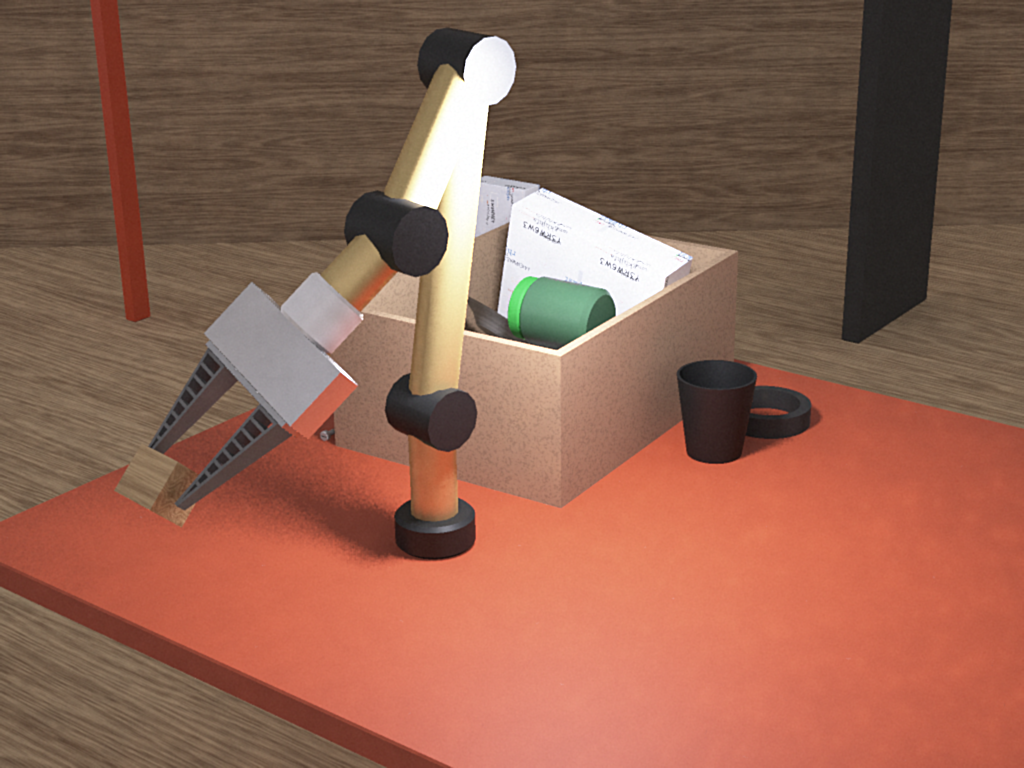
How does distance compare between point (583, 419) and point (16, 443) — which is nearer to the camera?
point (583, 419)

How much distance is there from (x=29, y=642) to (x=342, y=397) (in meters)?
1.546

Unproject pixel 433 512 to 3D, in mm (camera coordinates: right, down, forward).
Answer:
(-76, 125, 1579)

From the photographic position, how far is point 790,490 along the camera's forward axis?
171.3 cm

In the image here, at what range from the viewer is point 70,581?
61.18 inches

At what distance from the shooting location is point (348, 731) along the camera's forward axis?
1.333 metres

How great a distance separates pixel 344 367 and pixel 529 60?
9.540 feet

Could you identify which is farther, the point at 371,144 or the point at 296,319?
the point at 371,144

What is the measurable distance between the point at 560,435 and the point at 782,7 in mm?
3147

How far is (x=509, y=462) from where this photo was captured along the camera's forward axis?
5.576 feet

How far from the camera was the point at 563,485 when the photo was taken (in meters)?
1.675

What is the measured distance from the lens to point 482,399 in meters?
1.692

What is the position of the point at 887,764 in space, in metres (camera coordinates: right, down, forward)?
(0.293, 0.297, 1.265)

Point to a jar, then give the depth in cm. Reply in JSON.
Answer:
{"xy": [557, 310], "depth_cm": 173.3}

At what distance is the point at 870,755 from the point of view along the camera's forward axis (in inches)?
50.23

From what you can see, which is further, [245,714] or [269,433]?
[245,714]

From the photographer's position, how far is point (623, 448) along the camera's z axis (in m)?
1.774

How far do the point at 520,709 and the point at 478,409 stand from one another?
1.423ft
